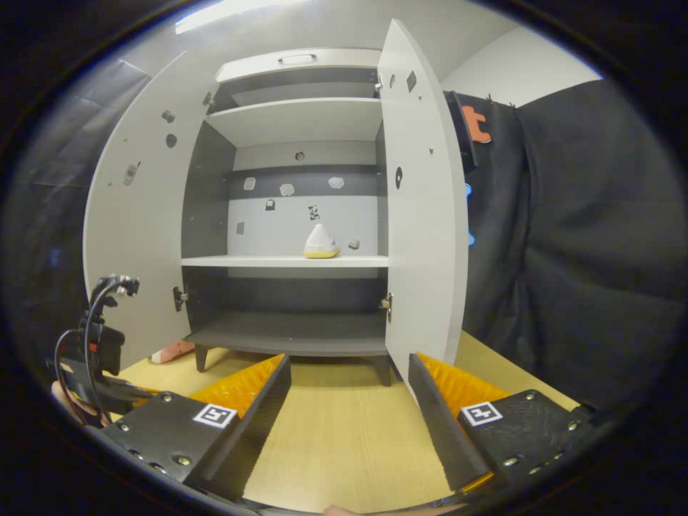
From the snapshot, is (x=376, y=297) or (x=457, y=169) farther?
(x=376, y=297)

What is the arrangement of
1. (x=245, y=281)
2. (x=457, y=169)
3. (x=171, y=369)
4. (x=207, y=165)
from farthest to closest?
(x=245, y=281)
(x=207, y=165)
(x=171, y=369)
(x=457, y=169)

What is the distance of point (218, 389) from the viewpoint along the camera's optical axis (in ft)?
0.288

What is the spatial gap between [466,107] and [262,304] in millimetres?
1385

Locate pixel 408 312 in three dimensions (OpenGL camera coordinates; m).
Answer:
(0.089, -0.086, -0.301)

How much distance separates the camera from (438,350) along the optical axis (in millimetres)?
196

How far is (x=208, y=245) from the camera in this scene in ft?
1.876

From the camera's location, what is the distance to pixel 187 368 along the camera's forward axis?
430 millimetres

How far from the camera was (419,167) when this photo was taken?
0.253 meters

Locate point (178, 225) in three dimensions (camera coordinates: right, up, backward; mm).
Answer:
(-372, 86, -415)

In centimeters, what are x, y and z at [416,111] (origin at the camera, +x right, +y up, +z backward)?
(9.5, 22.2, -23.5)

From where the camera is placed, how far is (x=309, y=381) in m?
0.455

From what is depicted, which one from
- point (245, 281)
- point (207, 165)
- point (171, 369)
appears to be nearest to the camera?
point (171, 369)

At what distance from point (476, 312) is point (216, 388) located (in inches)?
40.68

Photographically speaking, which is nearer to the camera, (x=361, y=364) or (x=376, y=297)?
(x=361, y=364)

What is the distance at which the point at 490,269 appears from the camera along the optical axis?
0.835 meters

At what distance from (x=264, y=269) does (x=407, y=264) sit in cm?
48.3

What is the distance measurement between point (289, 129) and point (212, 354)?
80.4 cm

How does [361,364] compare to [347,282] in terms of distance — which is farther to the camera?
[347,282]

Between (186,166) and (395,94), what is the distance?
1.616 feet

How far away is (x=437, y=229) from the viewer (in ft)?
0.701

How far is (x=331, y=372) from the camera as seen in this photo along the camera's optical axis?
1.639ft

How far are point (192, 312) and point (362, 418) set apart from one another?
1.494ft
